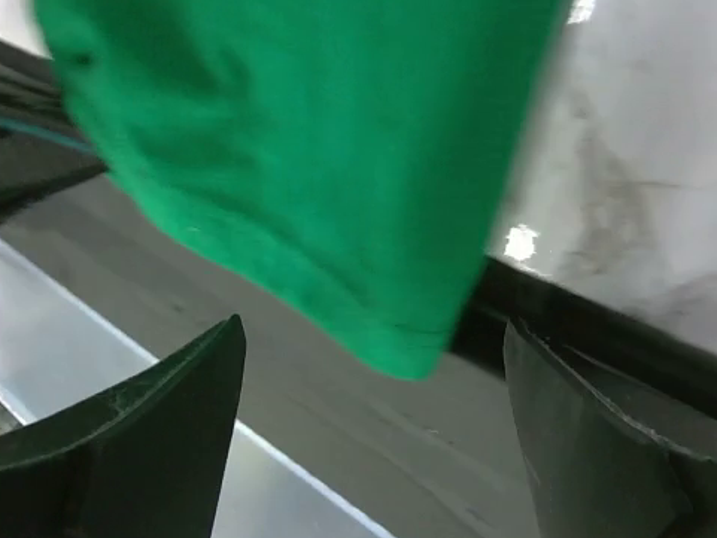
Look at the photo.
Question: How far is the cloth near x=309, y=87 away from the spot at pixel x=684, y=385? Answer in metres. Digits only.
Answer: 0.102

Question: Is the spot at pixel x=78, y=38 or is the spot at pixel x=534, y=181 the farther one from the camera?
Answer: spot at pixel x=78, y=38

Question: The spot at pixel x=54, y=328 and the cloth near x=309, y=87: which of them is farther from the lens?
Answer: spot at pixel x=54, y=328

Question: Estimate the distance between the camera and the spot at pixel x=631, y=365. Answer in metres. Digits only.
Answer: 0.123

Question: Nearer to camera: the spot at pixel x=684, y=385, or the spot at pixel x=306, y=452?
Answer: spot at pixel x=684, y=385

